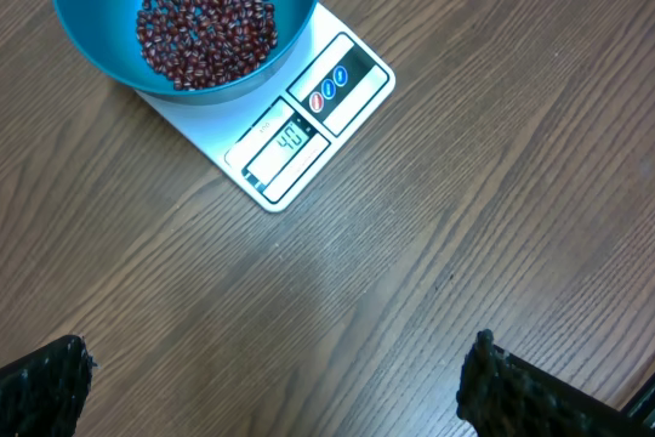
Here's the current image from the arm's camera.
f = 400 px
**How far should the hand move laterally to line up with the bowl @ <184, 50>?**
Left by 7.2 cm.

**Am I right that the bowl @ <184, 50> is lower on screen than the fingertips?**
No.

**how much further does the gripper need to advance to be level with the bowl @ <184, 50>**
Approximately 24.6 cm.

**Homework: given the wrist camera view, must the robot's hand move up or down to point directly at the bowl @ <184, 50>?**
Up.

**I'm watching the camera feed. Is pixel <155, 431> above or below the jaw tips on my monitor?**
Below.

